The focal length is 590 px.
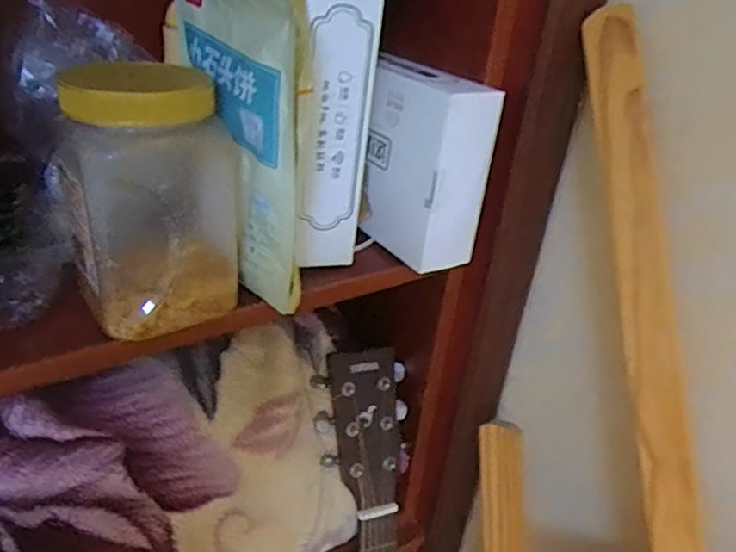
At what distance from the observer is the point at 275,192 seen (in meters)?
0.392

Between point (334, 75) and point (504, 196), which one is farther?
point (504, 196)

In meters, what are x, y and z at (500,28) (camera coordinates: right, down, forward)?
(0.104, -0.193, 0.454)

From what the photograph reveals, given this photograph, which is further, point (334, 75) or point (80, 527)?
point (80, 527)

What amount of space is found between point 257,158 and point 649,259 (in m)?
0.289

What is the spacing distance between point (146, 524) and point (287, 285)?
0.287 meters

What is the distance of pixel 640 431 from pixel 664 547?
0.087 m

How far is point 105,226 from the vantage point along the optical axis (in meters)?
0.358

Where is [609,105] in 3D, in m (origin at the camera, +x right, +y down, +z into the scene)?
(0.179, -0.126, 0.432)

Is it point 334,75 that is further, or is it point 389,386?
point 389,386

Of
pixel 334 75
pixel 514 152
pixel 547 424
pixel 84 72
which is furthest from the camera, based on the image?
pixel 547 424

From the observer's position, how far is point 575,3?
432 mm

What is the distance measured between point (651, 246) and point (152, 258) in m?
0.349

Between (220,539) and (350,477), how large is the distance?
13.7cm

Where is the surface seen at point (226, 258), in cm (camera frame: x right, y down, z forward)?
(-10.0, -1.2, 41.7)

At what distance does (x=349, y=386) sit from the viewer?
0.616 m

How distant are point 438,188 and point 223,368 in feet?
0.903

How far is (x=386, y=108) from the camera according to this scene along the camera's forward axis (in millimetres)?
494

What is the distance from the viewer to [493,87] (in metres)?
0.478

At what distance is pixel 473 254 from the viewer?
52.7 cm

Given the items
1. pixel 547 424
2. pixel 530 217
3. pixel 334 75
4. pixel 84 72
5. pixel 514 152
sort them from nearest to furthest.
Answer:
pixel 84 72 < pixel 334 75 < pixel 514 152 < pixel 530 217 < pixel 547 424

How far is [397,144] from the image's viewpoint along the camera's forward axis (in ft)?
1.635

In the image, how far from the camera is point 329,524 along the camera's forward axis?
0.617 m
